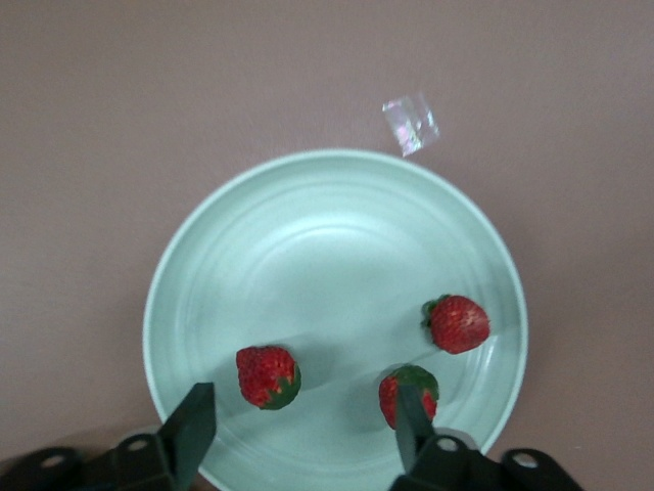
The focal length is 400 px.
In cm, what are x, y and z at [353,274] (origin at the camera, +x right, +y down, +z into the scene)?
(1.3, 1.4, 22.4)

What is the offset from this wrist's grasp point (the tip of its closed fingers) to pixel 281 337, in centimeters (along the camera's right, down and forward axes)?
(-1.7, -1.3, 6.1)

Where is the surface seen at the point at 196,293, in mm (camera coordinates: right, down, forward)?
(-73, 24, 217)

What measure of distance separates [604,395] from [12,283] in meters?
0.353

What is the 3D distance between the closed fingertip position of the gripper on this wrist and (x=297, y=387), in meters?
0.050

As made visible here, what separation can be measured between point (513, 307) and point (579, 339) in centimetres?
6.3

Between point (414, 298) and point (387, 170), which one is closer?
point (387, 170)

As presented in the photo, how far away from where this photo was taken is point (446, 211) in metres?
0.211

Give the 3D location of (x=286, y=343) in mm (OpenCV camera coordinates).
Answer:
(-25, 53, 226)

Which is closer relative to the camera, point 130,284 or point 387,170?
point 387,170

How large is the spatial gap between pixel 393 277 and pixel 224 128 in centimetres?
12.7

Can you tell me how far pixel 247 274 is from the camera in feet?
0.726

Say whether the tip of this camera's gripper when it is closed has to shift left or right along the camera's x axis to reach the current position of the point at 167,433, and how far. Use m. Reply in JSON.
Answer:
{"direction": "left", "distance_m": 0.039}

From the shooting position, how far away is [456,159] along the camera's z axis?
0.226m

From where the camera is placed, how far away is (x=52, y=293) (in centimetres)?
22.4

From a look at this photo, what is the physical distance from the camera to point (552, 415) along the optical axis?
237 mm

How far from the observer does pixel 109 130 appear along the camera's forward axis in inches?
8.62

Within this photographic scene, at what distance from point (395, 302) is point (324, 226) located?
59mm

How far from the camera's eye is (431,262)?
0.733 feet

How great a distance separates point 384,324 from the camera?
0.744 feet

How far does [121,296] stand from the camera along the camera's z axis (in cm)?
22.5

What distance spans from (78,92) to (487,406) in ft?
0.934

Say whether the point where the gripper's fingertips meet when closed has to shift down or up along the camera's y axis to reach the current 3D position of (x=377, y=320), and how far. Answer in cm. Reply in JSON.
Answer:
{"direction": "up", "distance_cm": 2.2}

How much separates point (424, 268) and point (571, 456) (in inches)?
5.88
